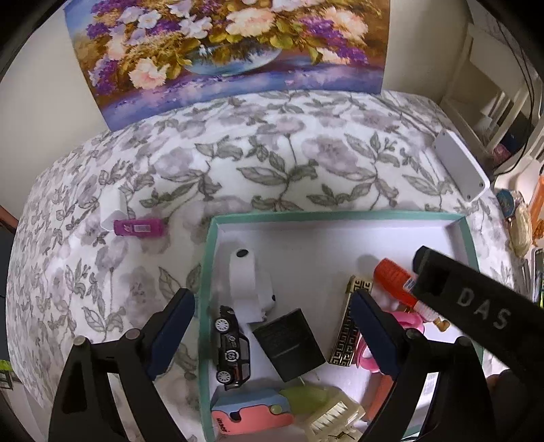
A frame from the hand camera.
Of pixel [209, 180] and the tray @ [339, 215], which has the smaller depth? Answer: The tray @ [339, 215]
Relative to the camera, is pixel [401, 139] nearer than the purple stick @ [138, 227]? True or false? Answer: False
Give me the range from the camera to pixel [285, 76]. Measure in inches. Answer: 11.6 in
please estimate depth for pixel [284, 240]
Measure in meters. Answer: 0.205 m
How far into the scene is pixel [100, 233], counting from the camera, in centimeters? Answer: 23.1 cm
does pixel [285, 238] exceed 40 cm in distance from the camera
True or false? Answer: False
